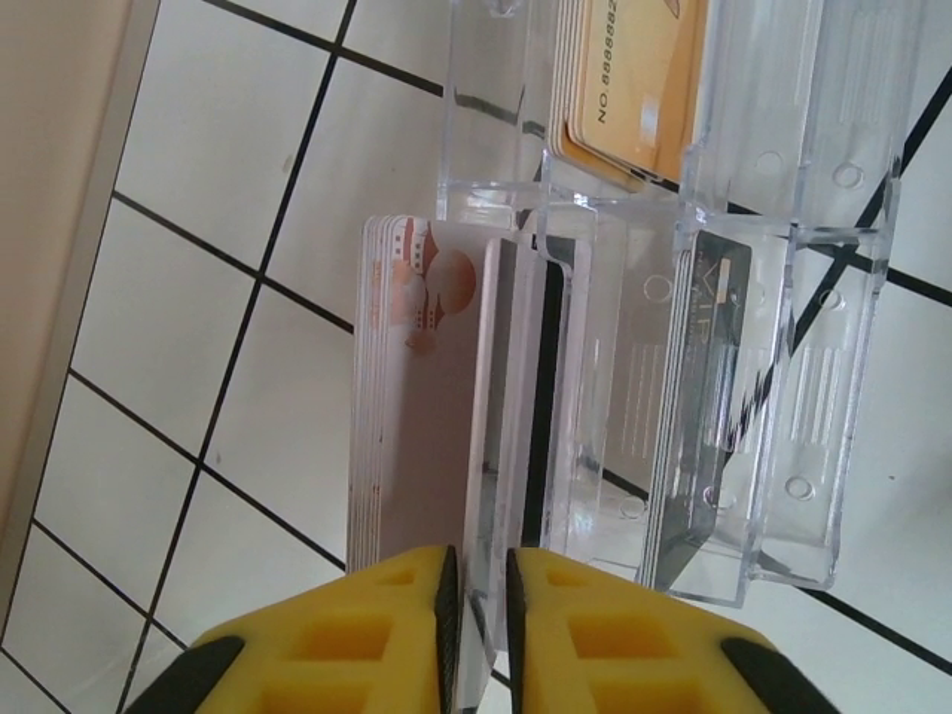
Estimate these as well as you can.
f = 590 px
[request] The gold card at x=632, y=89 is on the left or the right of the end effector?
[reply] right
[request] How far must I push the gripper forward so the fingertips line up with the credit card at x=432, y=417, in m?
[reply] 0.020
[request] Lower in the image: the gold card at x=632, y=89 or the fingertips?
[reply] the fingertips
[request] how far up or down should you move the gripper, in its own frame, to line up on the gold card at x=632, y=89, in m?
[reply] up 0.069
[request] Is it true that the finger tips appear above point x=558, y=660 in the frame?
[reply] yes
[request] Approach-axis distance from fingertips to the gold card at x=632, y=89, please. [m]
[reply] 0.063
